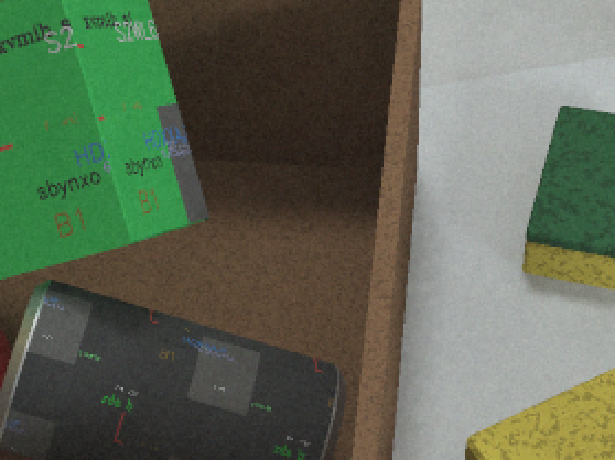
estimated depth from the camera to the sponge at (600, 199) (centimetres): 71
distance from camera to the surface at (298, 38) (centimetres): 70
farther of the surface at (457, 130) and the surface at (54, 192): surface at (457, 130)
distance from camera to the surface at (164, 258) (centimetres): 72
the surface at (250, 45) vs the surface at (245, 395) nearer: surface at (245, 395)
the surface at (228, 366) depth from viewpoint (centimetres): 58
